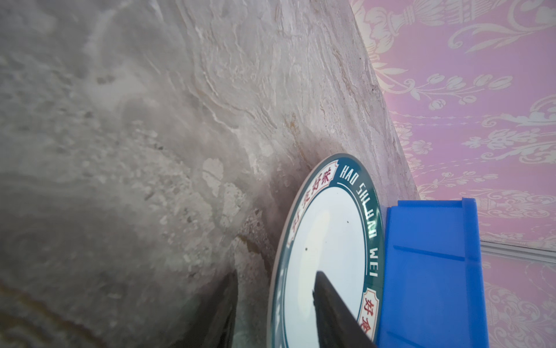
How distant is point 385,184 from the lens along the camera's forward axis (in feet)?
0.996

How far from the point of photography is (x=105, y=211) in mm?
66

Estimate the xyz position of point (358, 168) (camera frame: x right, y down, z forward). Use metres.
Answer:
(0.077, -0.002, 0.182)

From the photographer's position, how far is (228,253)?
98mm

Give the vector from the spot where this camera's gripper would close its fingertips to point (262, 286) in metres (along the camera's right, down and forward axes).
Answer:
(-0.007, 0.012, 0.019)

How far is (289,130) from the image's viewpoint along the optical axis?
13.9 centimetres

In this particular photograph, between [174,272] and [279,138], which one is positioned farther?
[279,138]

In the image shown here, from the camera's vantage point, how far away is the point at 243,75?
112 mm

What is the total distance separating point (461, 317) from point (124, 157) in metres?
0.305

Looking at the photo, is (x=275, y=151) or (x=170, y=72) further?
(x=275, y=151)

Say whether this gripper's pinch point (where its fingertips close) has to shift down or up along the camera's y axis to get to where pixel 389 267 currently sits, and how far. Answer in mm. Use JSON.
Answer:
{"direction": "down", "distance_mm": 70}

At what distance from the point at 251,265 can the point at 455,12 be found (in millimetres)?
361

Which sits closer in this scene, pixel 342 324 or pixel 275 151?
pixel 342 324

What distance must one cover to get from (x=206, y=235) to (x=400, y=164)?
407 mm

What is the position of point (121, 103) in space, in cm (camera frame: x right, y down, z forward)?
(-5.6, -2.3, 7.0)

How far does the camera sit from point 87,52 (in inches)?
2.53

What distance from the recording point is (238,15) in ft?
0.366

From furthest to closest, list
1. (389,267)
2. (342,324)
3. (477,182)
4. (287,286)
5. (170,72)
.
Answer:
1. (477,182)
2. (389,267)
3. (287,286)
4. (170,72)
5. (342,324)

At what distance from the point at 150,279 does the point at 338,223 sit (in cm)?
14.3

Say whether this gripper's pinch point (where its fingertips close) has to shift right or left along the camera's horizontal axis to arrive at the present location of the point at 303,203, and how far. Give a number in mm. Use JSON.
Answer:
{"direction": "right", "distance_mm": 18}

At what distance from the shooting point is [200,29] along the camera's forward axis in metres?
0.094

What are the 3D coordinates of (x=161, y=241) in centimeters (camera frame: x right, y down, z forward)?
(-4.5, 2.6, 7.7)

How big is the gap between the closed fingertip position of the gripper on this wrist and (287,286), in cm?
3.0

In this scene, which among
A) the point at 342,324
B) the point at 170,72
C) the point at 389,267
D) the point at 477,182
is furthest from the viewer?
the point at 477,182

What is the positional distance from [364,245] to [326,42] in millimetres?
196

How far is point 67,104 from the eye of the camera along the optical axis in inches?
2.38

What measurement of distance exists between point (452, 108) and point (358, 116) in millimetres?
246
